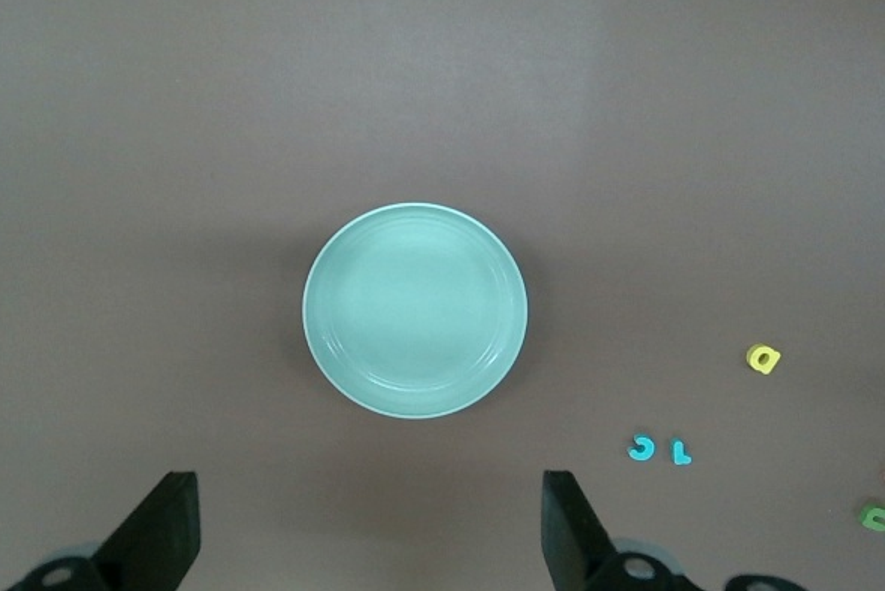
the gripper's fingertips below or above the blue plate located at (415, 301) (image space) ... Below.
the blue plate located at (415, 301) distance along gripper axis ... 37 cm.
